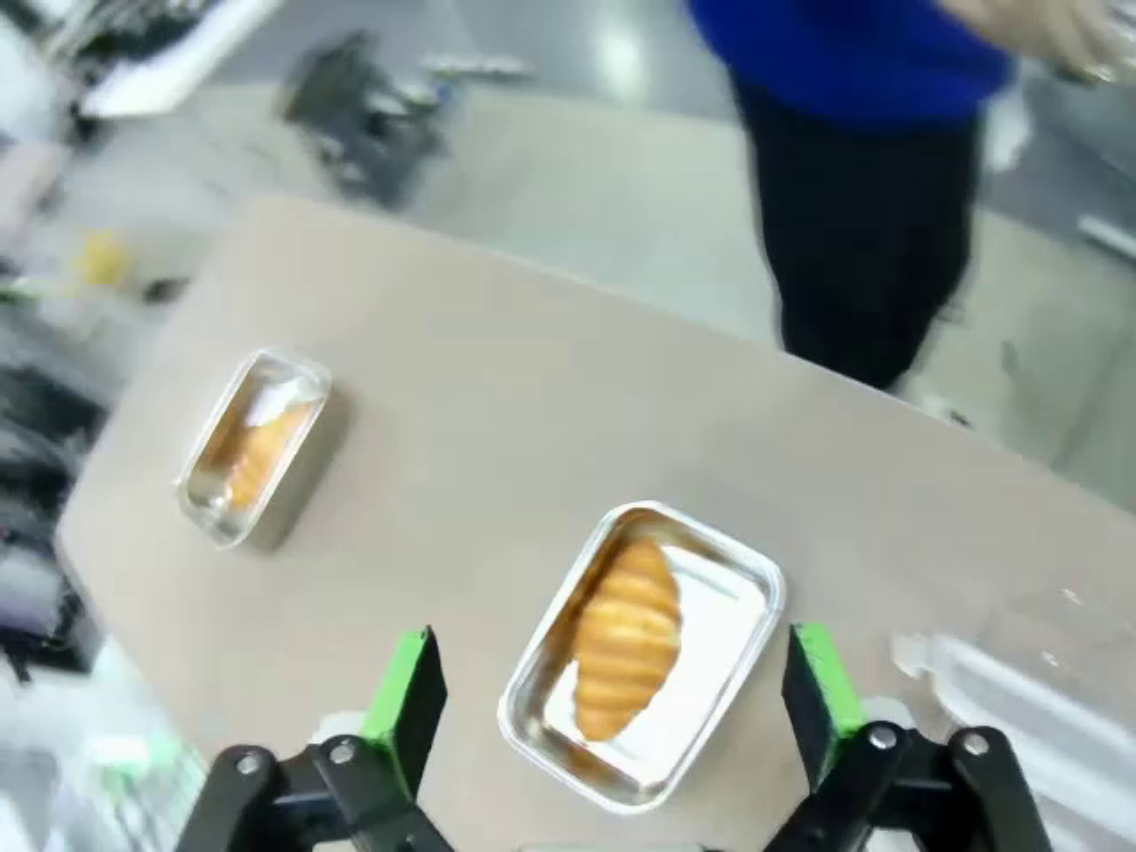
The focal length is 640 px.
> How wide does the hand have to open to take the bread roll near (625, 648)? In cm, please.
approximately 6.8 cm
> How long is it, the bread roll near (625, 648)? In cm, please.
approximately 12.2 cm
> The uncovered container near (274, 380) is how far from the camera? In cm, please.
approximately 60.9 cm
> Next, the distance between the bread roll near (625, 648) and the uncovered container near (274, 380). In cm, please.
approximately 44.3 cm
